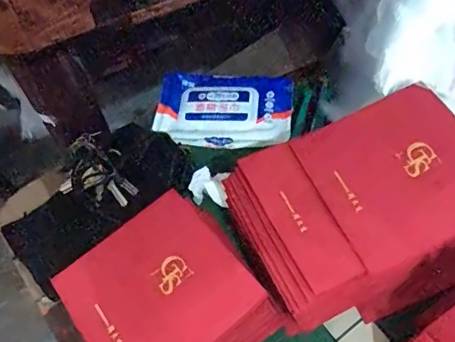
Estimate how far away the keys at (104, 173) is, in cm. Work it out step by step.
Edge pixels: (59, 189), (138, 189)
Actual size: about 8.6 cm
Size in pixels = 138 - 59 = 79 px
Focal length: about 430 px
Distance from the camera = focal length * actual size / size in pixels = 430 * 8.6 / 79 = 46.8 cm
